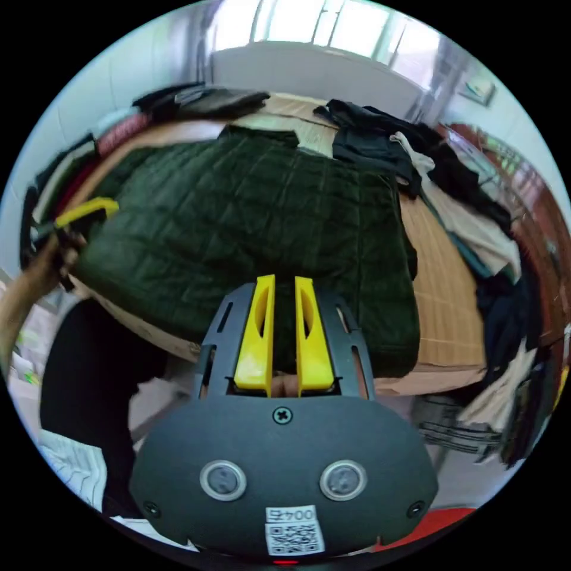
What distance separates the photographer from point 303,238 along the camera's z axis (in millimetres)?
185

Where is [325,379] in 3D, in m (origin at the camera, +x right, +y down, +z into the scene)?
(0.016, 0.036, 0.062)

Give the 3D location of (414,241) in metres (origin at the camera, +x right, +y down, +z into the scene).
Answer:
(0.269, -0.105, 0.281)

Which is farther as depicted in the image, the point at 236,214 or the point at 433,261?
the point at 433,261

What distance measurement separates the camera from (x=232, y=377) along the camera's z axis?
0.062 metres

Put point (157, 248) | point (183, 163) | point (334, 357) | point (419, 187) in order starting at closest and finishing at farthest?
point (334, 357), point (157, 248), point (183, 163), point (419, 187)

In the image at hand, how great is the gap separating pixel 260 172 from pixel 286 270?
188 millimetres

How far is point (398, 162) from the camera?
1.103 feet

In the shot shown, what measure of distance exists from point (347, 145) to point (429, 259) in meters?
0.422

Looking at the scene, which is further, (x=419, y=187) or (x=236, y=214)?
(x=419, y=187)

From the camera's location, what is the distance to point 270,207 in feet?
0.655

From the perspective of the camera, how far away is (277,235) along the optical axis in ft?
0.601

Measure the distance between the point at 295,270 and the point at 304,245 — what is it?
34 mm

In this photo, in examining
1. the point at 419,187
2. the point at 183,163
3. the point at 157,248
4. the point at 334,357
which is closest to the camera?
the point at 334,357

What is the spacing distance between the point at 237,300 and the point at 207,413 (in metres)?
0.066

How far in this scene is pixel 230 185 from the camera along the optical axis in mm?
207

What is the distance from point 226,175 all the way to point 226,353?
0.264 metres

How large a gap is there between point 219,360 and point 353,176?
0.335 m

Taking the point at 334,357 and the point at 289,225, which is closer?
the point at 334,357

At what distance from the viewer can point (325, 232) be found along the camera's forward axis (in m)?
0.191

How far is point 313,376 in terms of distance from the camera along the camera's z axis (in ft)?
0.207

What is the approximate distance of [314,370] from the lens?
2.56 inches

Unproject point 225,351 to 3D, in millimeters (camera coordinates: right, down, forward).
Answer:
(-29, 28, 71)
